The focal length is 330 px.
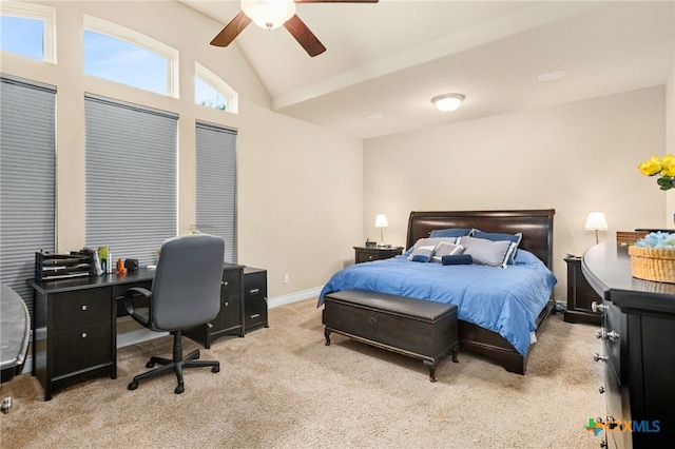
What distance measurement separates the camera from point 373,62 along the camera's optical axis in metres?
3.51

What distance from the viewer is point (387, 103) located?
4.28m

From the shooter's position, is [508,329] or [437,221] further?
[437,221]

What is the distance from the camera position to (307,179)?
5.07 m

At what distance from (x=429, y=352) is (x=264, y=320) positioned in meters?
1.94

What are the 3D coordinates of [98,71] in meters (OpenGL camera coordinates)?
(-2.23, 1.43, -3.09)

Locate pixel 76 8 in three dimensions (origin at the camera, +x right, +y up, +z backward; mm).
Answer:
(-2264, 1870, -2871)

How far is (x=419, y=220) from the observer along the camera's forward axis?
5.35 m

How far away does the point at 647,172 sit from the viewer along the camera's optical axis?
45.9 inches

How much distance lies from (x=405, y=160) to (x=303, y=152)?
1805mm

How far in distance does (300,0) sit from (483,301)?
8.45 feet

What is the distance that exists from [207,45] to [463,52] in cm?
279

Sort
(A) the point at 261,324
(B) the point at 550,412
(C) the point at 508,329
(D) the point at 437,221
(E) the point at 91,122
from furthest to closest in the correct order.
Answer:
(D) the point at 437,221 > (A) the point at 261,324 > (E) the point at 91,122 > (C) the point at 508,329 > (B) the point at 550,412

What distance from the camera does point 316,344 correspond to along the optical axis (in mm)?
3234

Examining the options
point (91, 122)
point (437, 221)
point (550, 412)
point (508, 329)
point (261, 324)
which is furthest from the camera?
point (437, 221)

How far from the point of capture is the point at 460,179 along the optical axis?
510 cm

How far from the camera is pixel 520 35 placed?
2.70 m

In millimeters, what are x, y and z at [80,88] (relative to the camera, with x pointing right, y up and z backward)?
(-2265, 1205, -2920)

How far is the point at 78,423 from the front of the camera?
6.57ft

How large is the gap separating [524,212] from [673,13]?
2.43 meters

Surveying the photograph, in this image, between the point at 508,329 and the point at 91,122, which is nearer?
the point at 508,329

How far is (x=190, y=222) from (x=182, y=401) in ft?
6.51

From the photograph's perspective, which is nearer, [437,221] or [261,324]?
[261,324]
